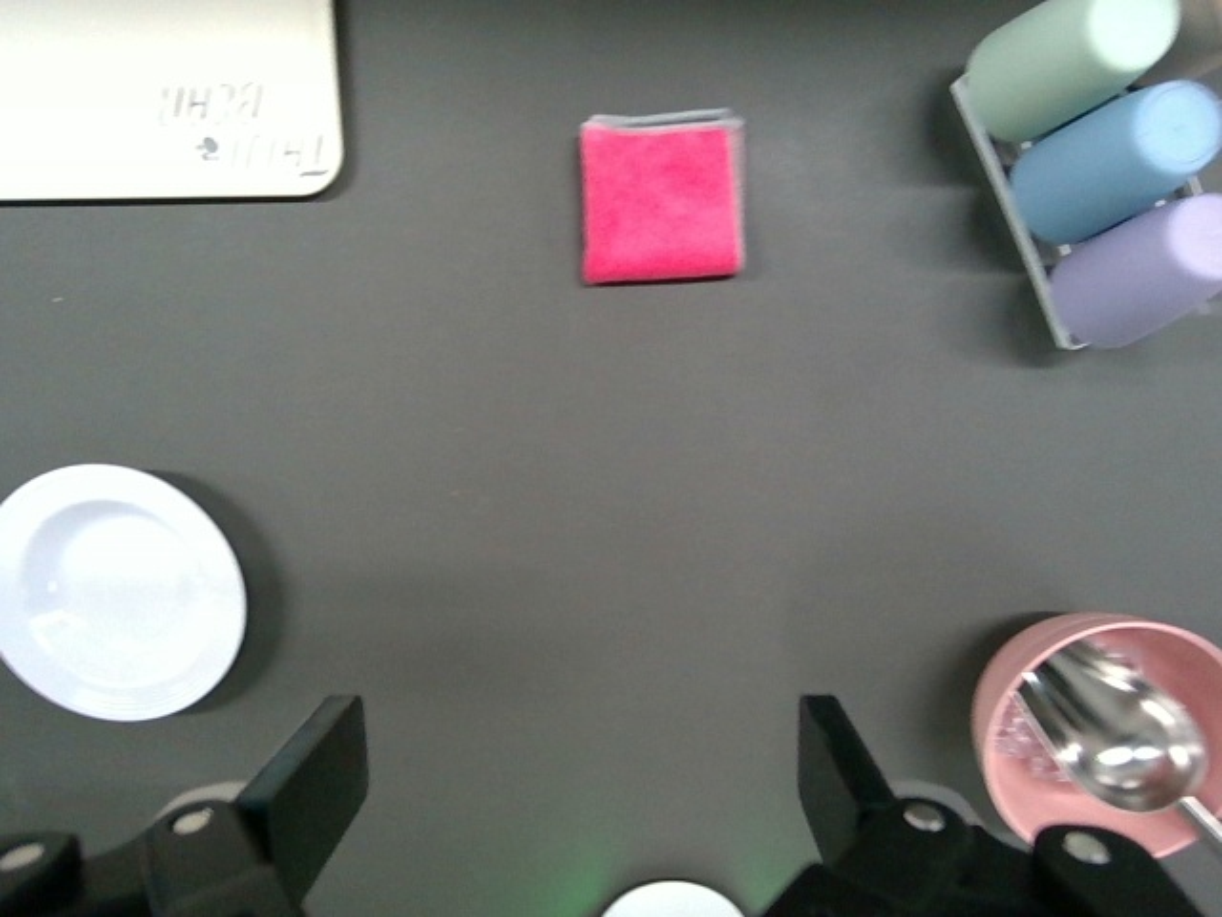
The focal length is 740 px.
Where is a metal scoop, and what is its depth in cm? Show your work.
Position in the image: (1108, 738)
Endpoints: (1100, 797), (1170, 697)
Apparent size = √((1170 − 1100)² + (797 − 697)²) = 122 px
Real size ≈ 9.2 cm
Distance from the camera = focal length × real size / apparent size = 740 × 9.2 / 122 = 55.8 cm
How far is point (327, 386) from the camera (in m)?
0.602
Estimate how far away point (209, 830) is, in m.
0.105
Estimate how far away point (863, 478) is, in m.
0.601
